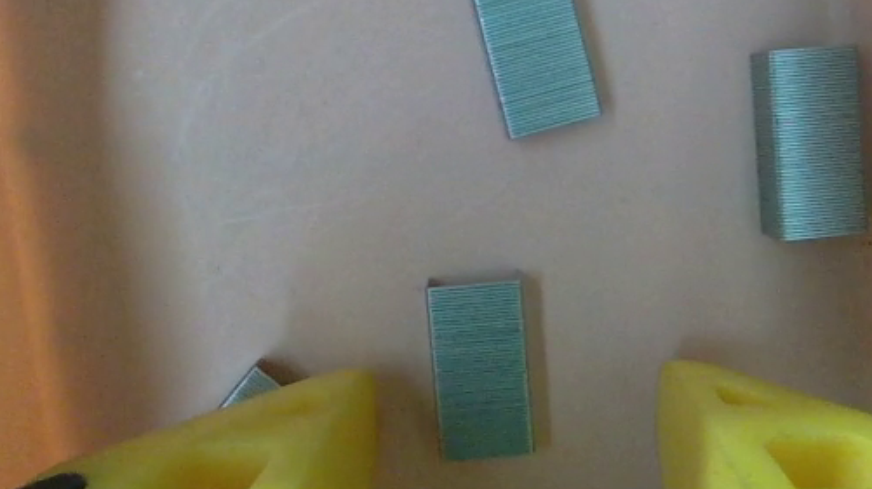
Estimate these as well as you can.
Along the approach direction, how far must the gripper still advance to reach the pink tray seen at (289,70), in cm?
2cm
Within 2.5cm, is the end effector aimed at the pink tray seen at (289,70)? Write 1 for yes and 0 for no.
0
